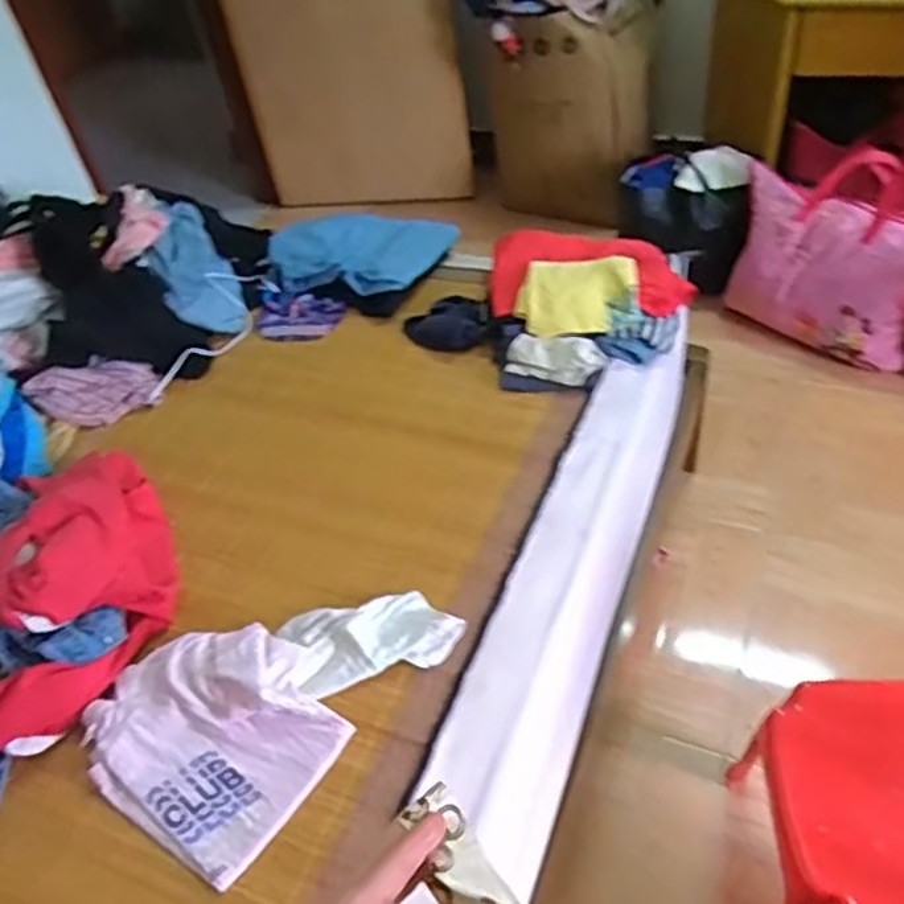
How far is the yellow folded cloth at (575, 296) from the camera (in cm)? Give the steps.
Opposite edges: (515, 301), (637, 293)
True size: about 20.2 cm
Size in pixels = sqrt((637 - 515)^2 + (301 - 293)^2) = 122 px
Focal length: about 800 px
Distance = focal length * true size / size in pixels = 800 * 20.2 / 122 = 132.5 cm
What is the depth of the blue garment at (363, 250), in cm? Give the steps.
Opposite edges: (268, 249), (445, 257)
True size: about 33.9 cm
Size in pixels = sqrt((445 - 268)^2 + (257 - 249)^2) = 177 px
Distance = focal length * true size / size in pixels = 800 * 33.9 / 177 = 153.2 cm
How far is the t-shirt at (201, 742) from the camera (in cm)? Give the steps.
Opposite edges: (293, 643), (139, 827)
True size: about 26.8 cm
Size in pixels = sqrt((293 - 139)^2 + (827 - 643)^2) = 240 px
Distance = focal length * true size / size in pixels = 800 * 26.8 / 240 = 89.3 cm
